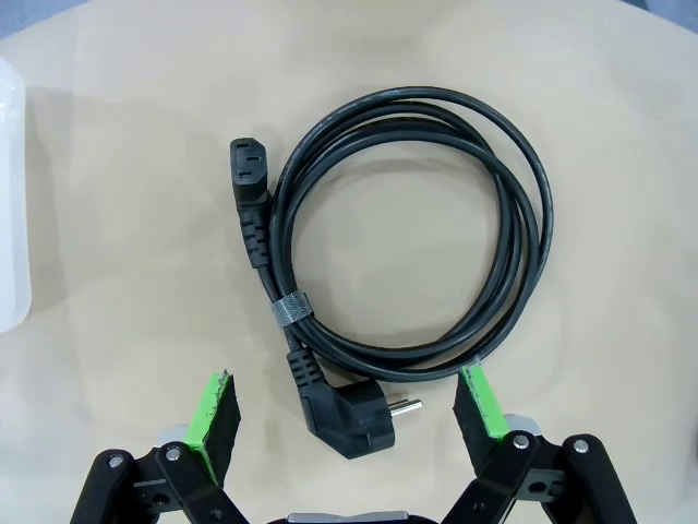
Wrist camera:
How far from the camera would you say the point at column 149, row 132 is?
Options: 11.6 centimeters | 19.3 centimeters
19.3 centimeters
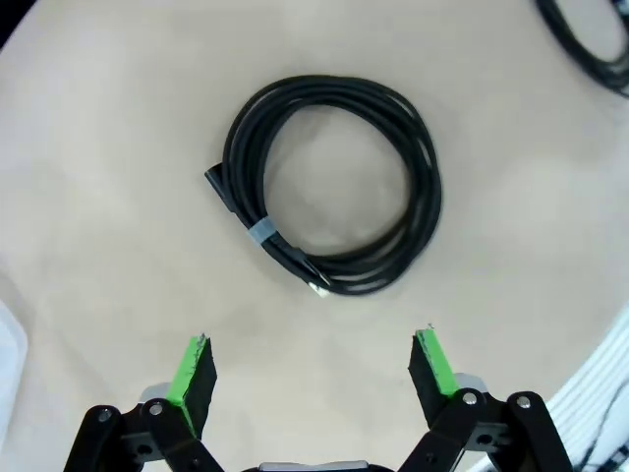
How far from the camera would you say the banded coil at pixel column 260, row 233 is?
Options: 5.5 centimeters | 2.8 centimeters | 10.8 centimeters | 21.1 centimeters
21.1 centimeters
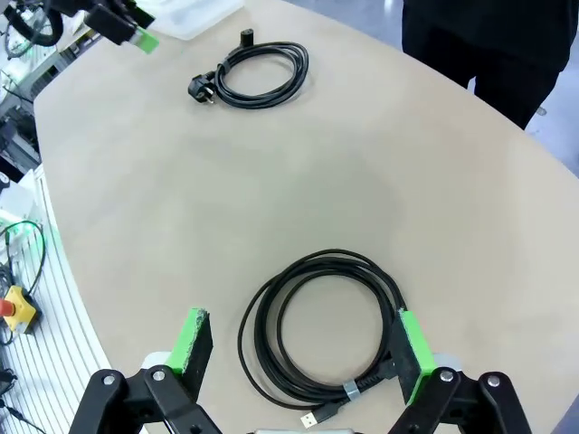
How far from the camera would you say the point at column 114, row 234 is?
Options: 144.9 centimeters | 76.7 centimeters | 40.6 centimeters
40.6 centimeters
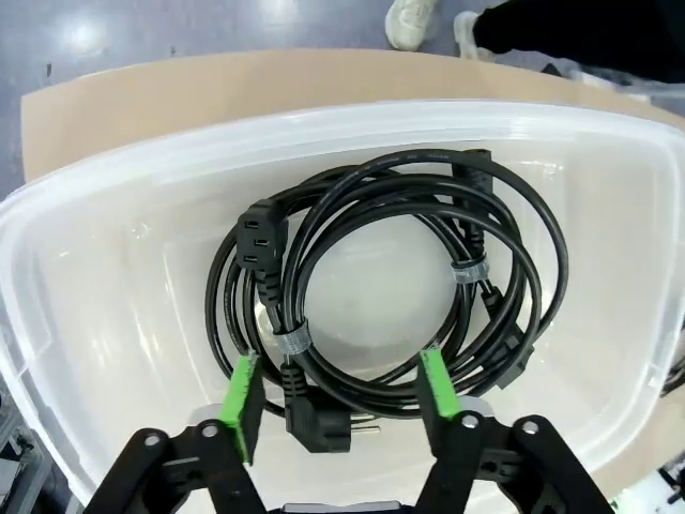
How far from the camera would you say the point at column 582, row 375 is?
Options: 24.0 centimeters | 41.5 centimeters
24.0 centimeters
